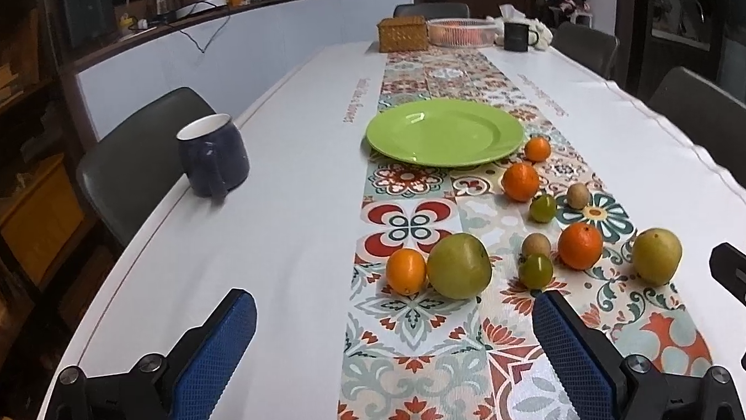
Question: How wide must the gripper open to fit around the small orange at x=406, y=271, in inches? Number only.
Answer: 1.2

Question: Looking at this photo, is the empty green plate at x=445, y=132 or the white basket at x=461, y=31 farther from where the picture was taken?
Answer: white basket

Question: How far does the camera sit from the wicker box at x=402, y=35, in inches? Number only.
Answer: 39.0

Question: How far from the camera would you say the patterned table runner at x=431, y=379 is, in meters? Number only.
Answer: 0.198

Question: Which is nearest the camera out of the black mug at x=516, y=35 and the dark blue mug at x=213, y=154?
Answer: dark blue mug

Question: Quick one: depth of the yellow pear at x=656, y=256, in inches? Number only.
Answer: 8.4

